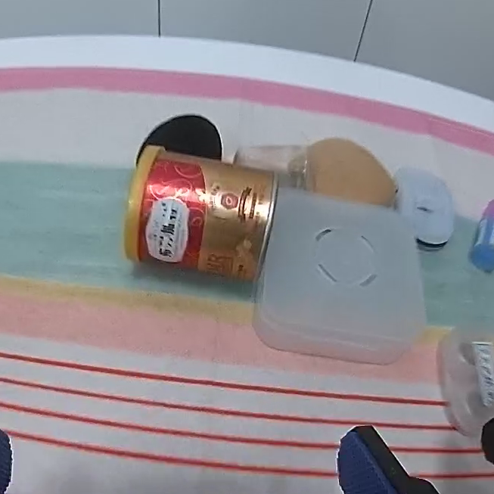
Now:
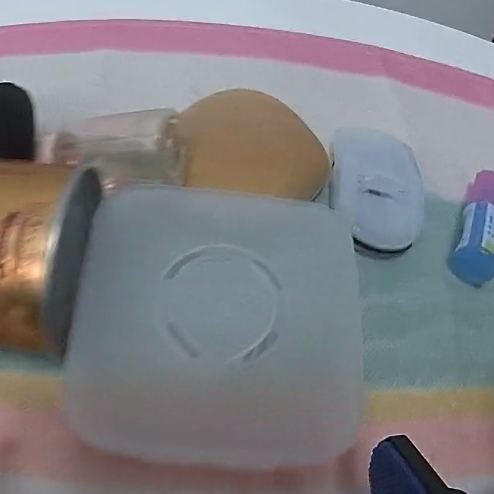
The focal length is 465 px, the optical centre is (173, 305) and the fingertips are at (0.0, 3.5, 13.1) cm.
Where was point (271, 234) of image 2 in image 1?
[370, 223]
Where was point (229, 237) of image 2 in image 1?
[347, 222]
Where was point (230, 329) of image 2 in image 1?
[351, 270]
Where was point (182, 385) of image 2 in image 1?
[328, 295]
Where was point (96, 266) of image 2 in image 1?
[275, 230]
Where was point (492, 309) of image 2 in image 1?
out of view
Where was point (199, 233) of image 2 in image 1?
[331, 218]
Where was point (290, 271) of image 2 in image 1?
[381, 244]
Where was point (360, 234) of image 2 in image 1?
[415, 232]
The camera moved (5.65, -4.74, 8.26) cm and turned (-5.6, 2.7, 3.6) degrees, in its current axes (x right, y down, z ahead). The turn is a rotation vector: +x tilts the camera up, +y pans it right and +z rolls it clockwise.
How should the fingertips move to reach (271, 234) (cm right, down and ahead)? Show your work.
Match in image 1: (370, 223)
Lens distortion: too large to triangulate
Depth by eye ≈ 13.5 cm
Right of the camera = (x - centre x) · depth / focal length = (271 - 173) · 13.5 / 465 = 2.8 cm
Down from the camera = (y - centre y) · depth / focal length = (234 - 305) · 13.5 / 465 = -2.1 cm
Offset = (right, down, depth) - fingertips = (2.8, -2.1, 13.5) - (0.0, 3.5, 13.1) = (2.8, -5.6, 0.4) cm
Is that point where the fingertips would close? no
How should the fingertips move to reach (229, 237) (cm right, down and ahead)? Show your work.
Match in image 1: (347, 222)
Lens distortion: too large to triangulate
Depth by eye ≈ 13.4 cm
Right of the camera = (x - centre x) · depth / focal length = (229 - 173) · 13.4 / 465 = 1.6 cm
Down from the camera = (y - centre y) · depth / focal length = (237 - 305) · 13.4 / 465 = -2.0 cm
Offset = (right, down, depth) - fingertips = (1.6, -2.0, 13.4) - (0.0, 3.5, 13.1) = (1.6, -5.5, 0.3) cm
Is that point where the fingertips would close? no
